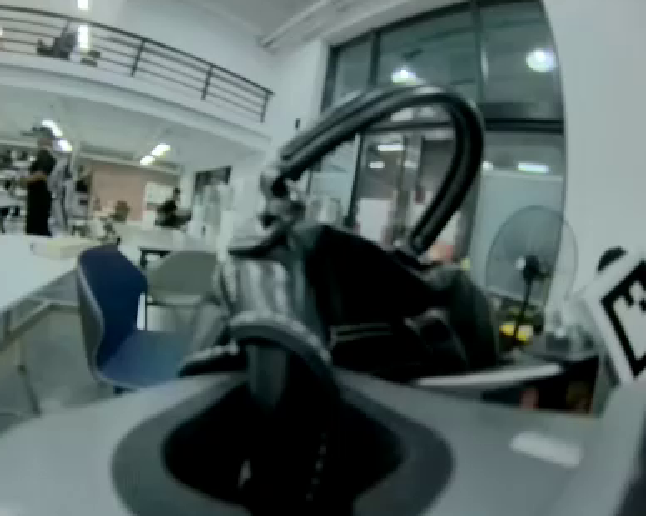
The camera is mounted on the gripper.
sensor-to-point at column 215, row 40 distance: 324 centimeters
sensor-to-point at column 400, row 138 distance: 303 centimeters
sensor-to-point at column 312, row 85 distance: 368 centimeters
sensor-to-point at column 154, row 122 distance: 309 centimeters
sensor-to-point at column 245, row 202 distance: 423 centimeters
